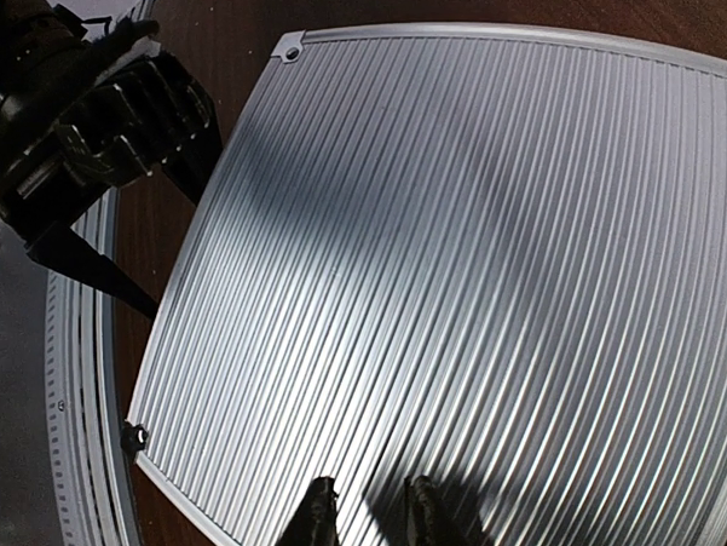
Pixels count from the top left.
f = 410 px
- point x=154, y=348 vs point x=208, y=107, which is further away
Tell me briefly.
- I think point x=154, y=348.
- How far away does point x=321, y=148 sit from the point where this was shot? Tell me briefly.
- Its depth is about 13.5 centimetres.
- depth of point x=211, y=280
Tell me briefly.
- Estimated at 14.3 centimetres.
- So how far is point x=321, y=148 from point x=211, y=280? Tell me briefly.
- My estimate is 6.1 centimetres.
